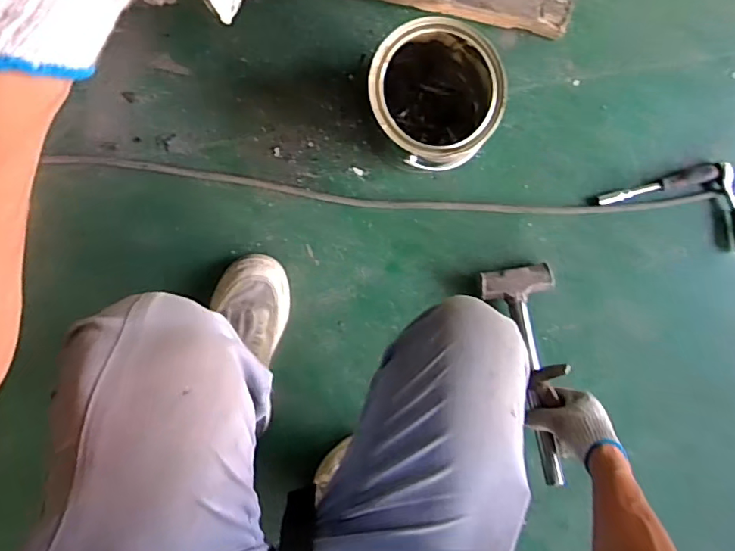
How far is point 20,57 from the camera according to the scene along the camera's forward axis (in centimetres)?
16.1

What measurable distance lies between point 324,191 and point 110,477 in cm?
52.4

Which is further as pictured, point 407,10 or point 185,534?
point 407,10

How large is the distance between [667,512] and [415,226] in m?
0.663

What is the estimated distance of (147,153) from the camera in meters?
0.769

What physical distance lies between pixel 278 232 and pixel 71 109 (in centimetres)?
31.5

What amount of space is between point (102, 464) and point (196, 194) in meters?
0.518

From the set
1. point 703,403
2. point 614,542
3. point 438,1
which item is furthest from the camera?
point 703,403

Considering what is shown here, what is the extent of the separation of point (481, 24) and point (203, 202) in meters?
0.481

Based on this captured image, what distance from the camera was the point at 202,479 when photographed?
1.140 feet

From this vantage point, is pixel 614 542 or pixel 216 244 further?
pixel 216 244

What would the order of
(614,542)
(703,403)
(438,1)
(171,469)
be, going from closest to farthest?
(171,469) → (614,542) → (438,1) → (703,403)

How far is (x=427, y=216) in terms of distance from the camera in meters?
0.776

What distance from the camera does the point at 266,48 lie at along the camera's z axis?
765 millimetres

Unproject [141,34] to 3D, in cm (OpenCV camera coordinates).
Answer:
(-30.4, -32.7, 74.3)

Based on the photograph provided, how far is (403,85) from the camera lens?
744 millimetres

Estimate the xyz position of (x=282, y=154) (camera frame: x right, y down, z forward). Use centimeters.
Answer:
(-12.1, -17.5, 77.5)

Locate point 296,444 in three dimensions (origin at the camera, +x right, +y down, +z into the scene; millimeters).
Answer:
(-105, 252, 802)

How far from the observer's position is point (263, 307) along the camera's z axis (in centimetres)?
72.8

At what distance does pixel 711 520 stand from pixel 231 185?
94.2 cm

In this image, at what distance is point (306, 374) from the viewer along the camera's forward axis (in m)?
0.793

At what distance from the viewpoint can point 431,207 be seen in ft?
2.542

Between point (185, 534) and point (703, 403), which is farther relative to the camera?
point (703, 403)
